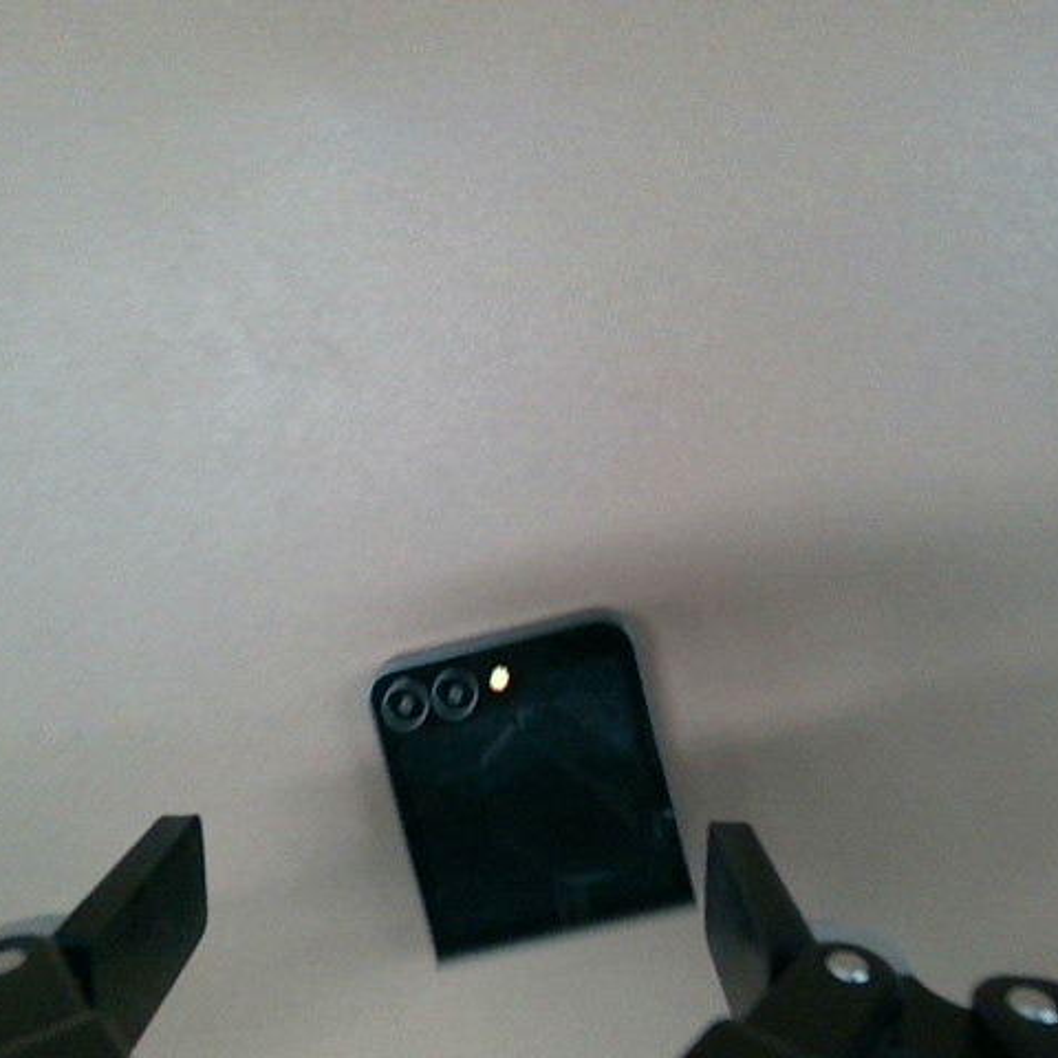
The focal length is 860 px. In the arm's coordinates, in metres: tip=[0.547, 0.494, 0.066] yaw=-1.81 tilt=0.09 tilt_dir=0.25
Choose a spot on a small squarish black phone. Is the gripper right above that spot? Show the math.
Small squarish black phone: at (532, 783)
Going straight down, the gripper lands at: (488, 741)
Offset right in the image ~ 0.012 m
Offset up in the image ~ -0.011 m
Image right, in the arm's axes = (cos(yaw), sin(yaw)) = (cos(-1.81), sin(-1.81)) = (-0.237, -0.972)
Image up, in the arm's axes = (-sin(yaw), cos(yaw)) = (0.972, -0.237)
Move = offset right * image right + offset up * image up = 0.012 * (-0.237, -0.972) + (-0.011) * (0.972, -0.237) = (-0.014, -0.009) m
Target = tip + move = (0.547, 0.494) + (-0.014, -0.009) = (0.533, 0.485) m
Distance to move = sqrt((-0.014)**2 + (-0.009)**2) = 0.017 m
Lined up (within 0.02 m)? 0.017 < 0.02, so yes
